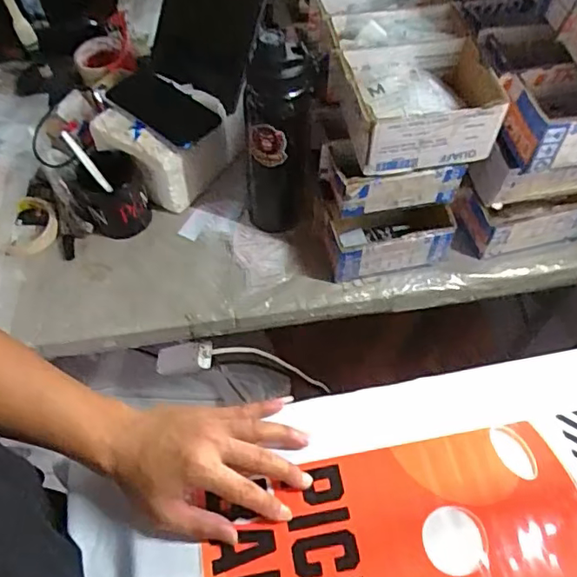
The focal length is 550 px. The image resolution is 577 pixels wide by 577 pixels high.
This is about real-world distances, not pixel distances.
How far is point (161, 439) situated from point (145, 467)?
0.088ft

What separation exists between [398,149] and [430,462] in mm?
330

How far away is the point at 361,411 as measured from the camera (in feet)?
1.675

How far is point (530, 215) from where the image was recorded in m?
0.713

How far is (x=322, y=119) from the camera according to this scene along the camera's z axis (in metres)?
0.707

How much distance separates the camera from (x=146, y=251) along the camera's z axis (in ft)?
2.563

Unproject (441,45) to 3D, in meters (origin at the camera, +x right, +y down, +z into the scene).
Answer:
(0.185, -0.293, 0.658)

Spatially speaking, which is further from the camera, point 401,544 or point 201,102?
point 201,102

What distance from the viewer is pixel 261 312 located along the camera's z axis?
2.379 feet

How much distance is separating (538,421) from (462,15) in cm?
51.4

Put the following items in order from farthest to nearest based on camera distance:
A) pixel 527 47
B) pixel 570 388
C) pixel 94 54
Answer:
pixel 94 54
pixel 527 47
pixel 570 388

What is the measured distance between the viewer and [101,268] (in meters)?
0.767

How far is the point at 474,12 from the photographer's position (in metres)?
0.698

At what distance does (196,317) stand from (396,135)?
0.338 metres

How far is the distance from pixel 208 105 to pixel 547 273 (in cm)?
53.3

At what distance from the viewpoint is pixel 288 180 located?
2.629ft

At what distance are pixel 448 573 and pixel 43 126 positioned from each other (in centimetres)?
81.9

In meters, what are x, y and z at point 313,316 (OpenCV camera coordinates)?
(0.033, 0.038, 0.736)

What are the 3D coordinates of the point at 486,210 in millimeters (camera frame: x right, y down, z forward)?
(268, -105, 739)

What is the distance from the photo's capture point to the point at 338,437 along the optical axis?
496 mm

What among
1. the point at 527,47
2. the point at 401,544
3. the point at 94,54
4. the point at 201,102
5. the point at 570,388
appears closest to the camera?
the point at 401,544

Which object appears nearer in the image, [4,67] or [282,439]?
[282,439]
